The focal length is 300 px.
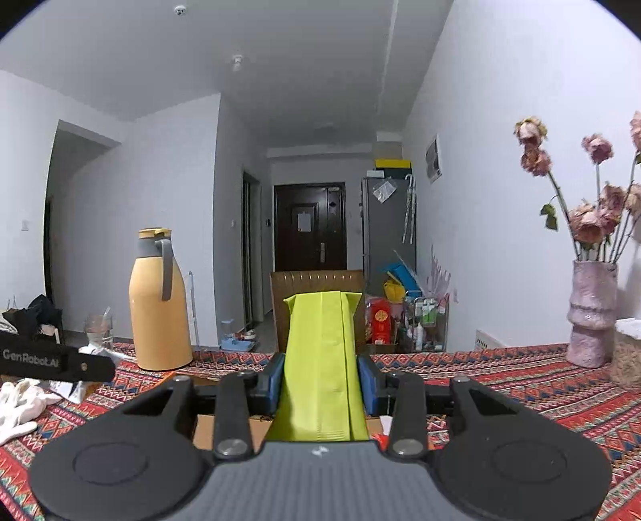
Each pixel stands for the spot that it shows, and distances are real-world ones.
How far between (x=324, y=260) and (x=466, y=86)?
3.806 meters

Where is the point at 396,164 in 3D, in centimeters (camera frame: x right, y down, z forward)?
(83.0, -137.7, 304.0)

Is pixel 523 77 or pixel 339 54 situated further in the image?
pixel 339 54

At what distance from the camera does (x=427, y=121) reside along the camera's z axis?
216.4 centimetres

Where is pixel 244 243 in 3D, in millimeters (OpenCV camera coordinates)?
(-986, -581, 3732)

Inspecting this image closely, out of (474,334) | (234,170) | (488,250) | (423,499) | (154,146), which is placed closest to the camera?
(423,499)

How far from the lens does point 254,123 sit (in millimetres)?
3402

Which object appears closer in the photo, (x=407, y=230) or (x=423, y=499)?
(x=423, y=499)

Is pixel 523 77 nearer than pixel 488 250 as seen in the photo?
Yes

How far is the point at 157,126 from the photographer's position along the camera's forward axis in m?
2.597

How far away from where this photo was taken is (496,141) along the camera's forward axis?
1088 mm

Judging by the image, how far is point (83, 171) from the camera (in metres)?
2.720

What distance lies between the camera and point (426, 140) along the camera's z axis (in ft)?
7.568

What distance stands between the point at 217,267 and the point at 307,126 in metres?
2.294

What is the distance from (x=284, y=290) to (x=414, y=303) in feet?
3.680

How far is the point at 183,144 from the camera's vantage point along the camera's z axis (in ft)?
8.551

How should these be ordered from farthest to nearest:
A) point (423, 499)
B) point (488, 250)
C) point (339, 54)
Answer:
point (339, 54)
point (488, 250)
point (423, 499)

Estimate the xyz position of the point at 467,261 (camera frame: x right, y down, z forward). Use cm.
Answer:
(87.1, -16.4, 162.5)

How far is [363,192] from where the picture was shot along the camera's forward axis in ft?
9.946

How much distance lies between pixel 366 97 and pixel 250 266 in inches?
100.75

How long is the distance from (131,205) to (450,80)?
10.641 ft

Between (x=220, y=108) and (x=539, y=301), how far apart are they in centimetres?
317.9

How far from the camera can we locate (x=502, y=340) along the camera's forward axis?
1167 mm
